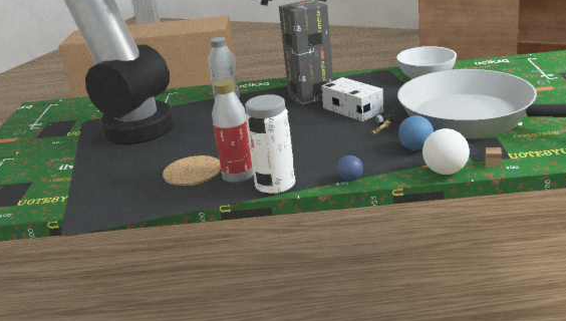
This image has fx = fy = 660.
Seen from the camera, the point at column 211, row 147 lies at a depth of 46.5 in.
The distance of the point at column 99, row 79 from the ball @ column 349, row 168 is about 19.6 in.
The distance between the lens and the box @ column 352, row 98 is 47.6 in.
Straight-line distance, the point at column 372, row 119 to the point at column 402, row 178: 8.9 in.
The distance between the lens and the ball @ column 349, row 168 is 39.2 in.
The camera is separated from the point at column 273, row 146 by 38.1 in.
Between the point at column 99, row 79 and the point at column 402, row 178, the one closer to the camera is the point at column 402, row 178.
